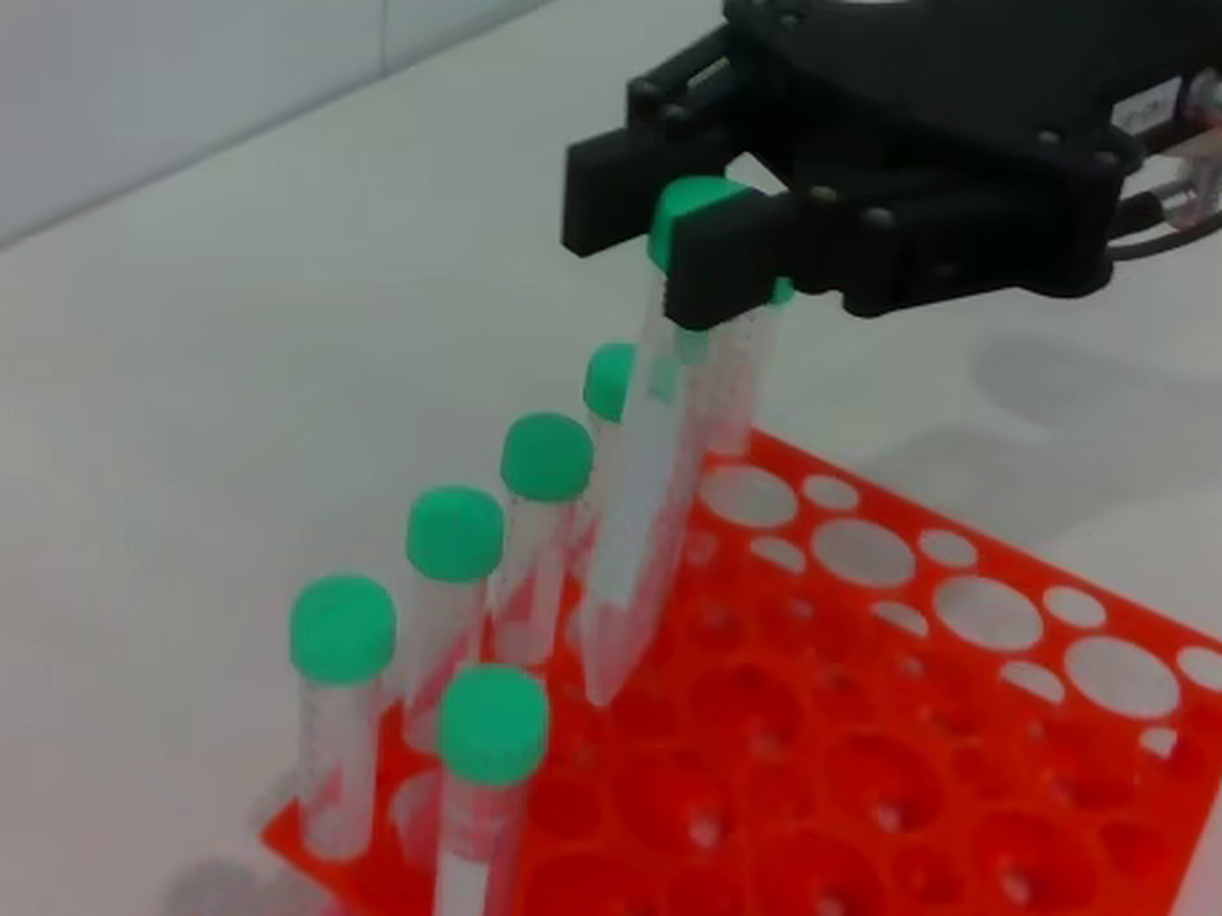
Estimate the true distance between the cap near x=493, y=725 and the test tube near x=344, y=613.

about 3.9 centimeters

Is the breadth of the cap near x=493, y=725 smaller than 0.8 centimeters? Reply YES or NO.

NO

